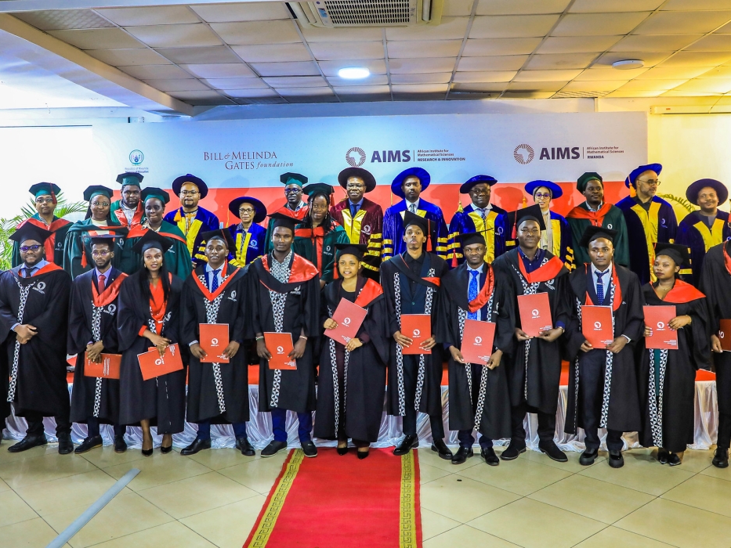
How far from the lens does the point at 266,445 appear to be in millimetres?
4383

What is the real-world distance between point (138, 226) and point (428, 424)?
119 inches

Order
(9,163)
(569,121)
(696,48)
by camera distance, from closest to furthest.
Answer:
(696,48)
(569,121)
(9,163)

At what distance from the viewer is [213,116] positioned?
25.0 feet

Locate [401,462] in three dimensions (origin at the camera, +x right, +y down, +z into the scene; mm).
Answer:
(244, 1273, 4113)

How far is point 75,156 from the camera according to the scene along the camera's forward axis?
7.98 metres

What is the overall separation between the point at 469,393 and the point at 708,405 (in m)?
1.81

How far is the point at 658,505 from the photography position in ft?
11.2

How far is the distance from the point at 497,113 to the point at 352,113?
5.78ft

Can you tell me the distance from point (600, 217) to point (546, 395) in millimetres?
2267

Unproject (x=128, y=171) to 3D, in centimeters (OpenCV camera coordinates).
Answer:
(-271, -118, 696)

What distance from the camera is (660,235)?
5.74m

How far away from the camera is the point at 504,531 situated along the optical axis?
10.2 feet

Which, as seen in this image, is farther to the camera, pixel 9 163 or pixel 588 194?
pixel 9 163

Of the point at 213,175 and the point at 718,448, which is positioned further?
the point at 213,175

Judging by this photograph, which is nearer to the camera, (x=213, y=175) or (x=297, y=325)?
(x=297, y=325)

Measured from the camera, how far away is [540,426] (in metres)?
4.20

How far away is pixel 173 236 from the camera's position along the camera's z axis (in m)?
5.40

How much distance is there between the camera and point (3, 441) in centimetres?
464

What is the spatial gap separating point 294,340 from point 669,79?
17.2ft

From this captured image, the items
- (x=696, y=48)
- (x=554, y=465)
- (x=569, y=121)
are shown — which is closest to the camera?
(x=554, y=465)

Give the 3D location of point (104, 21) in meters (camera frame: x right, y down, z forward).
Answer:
(-1.99, -1.93, 4.64)

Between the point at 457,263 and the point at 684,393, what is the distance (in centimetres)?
210
